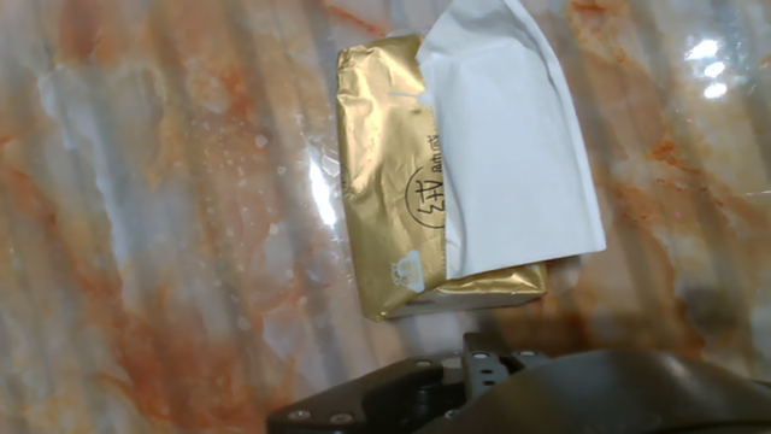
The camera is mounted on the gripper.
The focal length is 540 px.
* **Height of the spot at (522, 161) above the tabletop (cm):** 7.2
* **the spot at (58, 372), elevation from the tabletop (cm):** 0.0
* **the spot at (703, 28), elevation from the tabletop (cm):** 0.0
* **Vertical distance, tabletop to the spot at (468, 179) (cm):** 6.9
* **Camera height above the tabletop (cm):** 31.3
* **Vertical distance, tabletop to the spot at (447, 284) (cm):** 5.1
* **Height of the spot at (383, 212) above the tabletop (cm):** 5.0
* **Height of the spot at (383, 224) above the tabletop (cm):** 5.0
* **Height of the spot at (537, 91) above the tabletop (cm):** 7.4
